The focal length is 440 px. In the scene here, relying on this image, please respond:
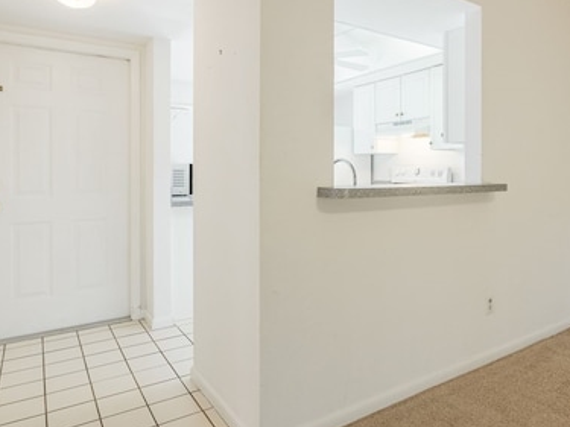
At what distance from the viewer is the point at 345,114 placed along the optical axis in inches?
217

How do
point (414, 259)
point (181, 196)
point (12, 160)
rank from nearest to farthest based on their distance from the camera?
point (414, 259) < point (12, 160) < point (181, 196)

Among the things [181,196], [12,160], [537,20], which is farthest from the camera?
[181,196]

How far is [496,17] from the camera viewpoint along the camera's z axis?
7.58ft

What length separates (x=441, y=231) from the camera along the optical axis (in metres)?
2.19

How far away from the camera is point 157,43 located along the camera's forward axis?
3.13m

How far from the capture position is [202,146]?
225cm

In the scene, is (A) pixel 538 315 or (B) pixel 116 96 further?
(B) pixel 116 96

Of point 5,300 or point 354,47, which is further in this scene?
point 354,47

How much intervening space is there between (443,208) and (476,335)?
76 cm

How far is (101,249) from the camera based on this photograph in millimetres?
3398

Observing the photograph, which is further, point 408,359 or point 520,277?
point 520,277

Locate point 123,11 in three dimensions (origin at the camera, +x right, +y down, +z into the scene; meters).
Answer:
(-0.94, -1.20, 2.60)

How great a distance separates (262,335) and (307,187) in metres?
0.60

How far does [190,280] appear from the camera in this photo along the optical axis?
3.58 metres

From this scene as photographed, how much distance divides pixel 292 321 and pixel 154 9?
6.43 feet

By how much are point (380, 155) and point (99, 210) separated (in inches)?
121

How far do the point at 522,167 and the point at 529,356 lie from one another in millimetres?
1116

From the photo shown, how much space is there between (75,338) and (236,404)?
167 centimetres

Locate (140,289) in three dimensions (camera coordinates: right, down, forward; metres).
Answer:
(-1.06, 0.55, 3.50)

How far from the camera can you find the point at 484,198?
92.6 inches

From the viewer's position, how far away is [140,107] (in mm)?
3333

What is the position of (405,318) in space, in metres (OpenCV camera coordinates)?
(0.59, 0.50, 2.11)
